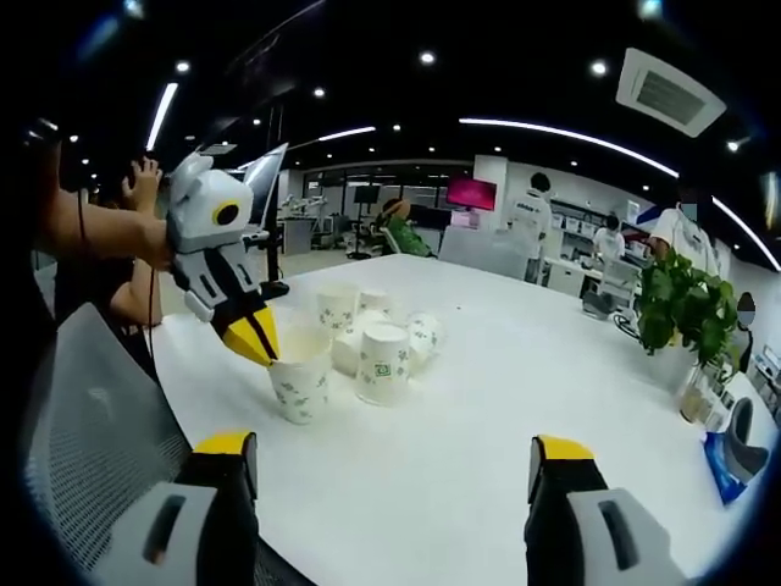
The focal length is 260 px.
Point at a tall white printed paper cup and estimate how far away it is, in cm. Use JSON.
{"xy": [345, 350], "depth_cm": 33.7}
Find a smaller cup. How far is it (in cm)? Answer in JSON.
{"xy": [427, 330], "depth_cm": 37.1}
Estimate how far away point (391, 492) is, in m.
0.189
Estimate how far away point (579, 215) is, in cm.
354.3
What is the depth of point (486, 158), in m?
4.095
